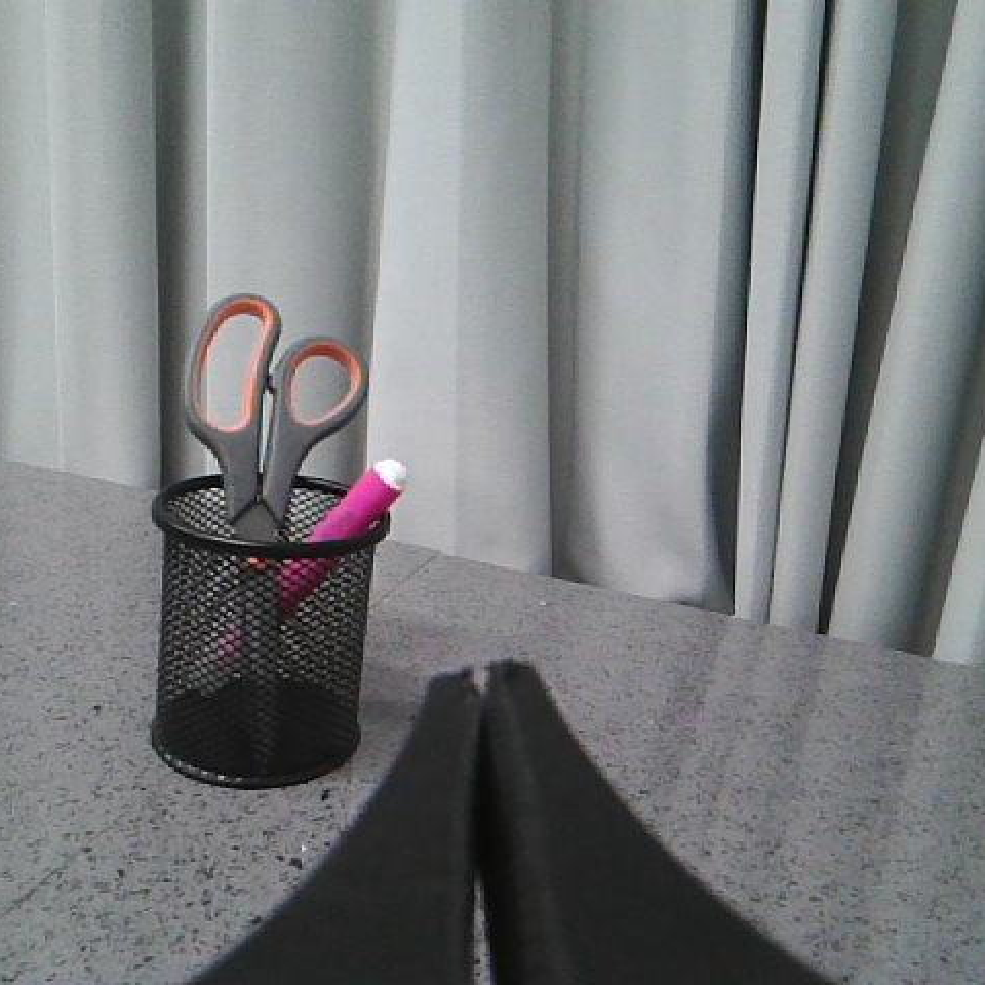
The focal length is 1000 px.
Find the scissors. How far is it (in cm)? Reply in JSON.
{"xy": [290, 436], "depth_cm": 42.7}
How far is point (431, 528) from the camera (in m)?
0.65
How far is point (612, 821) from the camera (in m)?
0.08
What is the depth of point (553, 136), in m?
0.61
